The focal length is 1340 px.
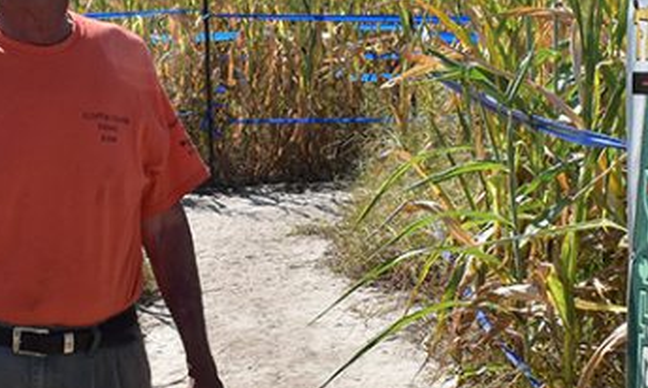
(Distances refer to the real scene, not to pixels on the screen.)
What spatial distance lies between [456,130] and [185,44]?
5267 millimetres

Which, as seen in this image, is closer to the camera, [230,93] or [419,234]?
[419,234]

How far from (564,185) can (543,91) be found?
0.35 meters

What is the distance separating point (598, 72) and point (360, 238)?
4.15 metres

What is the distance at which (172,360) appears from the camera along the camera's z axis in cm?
637

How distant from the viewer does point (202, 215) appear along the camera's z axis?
408 inches

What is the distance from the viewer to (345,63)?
1187 centimetres

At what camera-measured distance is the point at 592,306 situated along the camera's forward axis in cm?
370

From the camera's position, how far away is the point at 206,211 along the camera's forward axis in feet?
34.6

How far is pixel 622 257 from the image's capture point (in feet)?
12.5

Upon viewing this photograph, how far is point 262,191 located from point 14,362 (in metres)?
8.96

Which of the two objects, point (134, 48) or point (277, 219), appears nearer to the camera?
point (134, 48)

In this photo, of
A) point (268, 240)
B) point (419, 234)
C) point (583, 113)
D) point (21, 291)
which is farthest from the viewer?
point (268, 240)

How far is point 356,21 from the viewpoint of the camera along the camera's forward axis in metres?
12.2

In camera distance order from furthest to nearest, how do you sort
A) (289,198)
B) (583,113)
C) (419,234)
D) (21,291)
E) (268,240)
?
(289,198) → (268,240) → (419,234) → (583,113) → (21,291)

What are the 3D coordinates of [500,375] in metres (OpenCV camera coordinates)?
(0.56, 0.58, 4.24)

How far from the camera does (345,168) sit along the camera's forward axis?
40.8ft

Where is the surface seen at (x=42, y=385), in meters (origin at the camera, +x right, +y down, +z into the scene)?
(-0.58, 0.40, 2.79)

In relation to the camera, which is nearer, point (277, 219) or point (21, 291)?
point (21, 291)

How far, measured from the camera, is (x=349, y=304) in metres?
7.41

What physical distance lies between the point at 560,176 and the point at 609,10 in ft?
1.69

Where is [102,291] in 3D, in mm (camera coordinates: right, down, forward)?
(-470, 206, 2854)

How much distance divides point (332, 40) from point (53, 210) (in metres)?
9.61
